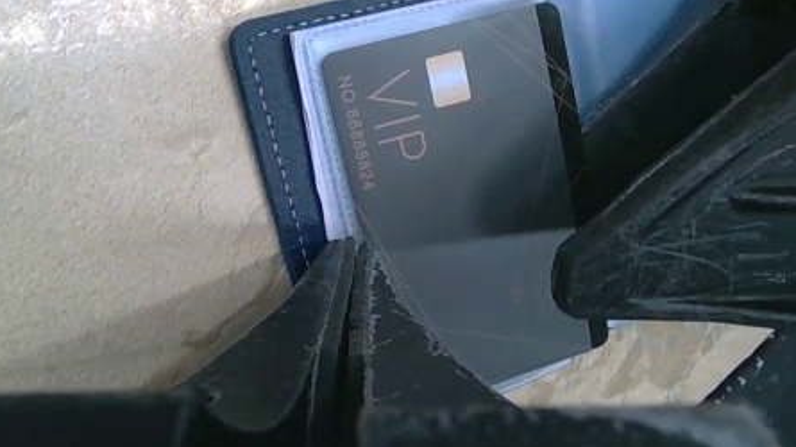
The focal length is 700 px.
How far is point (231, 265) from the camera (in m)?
0.139
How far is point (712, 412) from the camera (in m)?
0.034
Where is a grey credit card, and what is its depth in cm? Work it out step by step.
Position in the image: (455, 115)
Edges: (436, 27), (516, 375)
Span in pixels = √((516 - 436)² + (375 - 27)²) = 357 px
Real span ≈ 8.5 cm
Distance = focal length × real span / span in pixels = 700 × 8.5 / 357 = 16.7 cm
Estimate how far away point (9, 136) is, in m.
0.116
